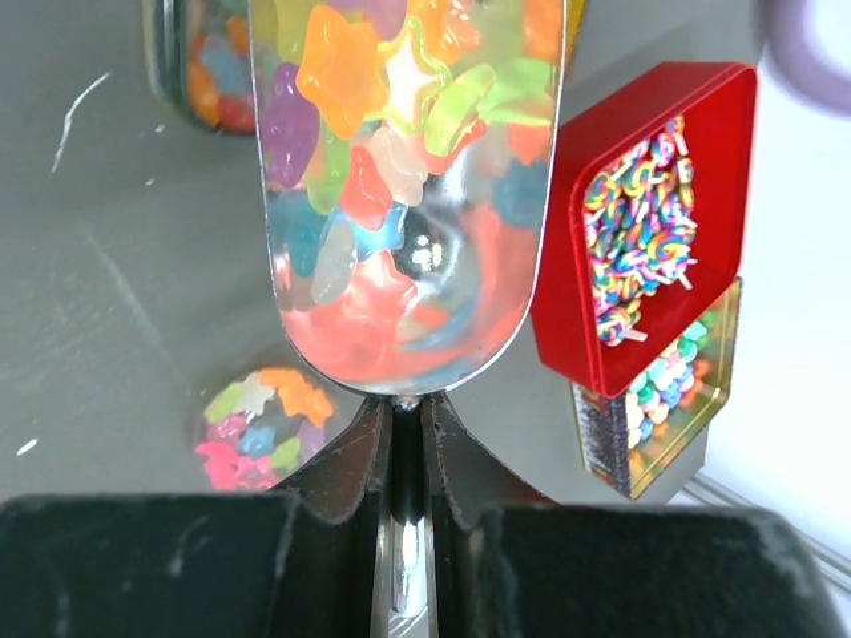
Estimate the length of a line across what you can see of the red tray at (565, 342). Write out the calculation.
Physical size ~ 23.7 cm
Opposite edges: (619, 392), (669, 62)
Size in the image = sqrt((669 - 619)**2 + (392 - 62)**2) = 334 px
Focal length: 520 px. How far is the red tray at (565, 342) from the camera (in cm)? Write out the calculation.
Depth = focal length * physical size / size in the image = 520 * 23.7 / 334 = 36.9 cm
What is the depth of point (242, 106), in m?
0.214
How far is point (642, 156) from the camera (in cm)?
38.8
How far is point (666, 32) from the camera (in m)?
0.363
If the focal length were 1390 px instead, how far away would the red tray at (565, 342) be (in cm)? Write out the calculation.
Depth = focal length * physical size / size in the image = 1390 * 23.7 / 334 = 98.6 cm
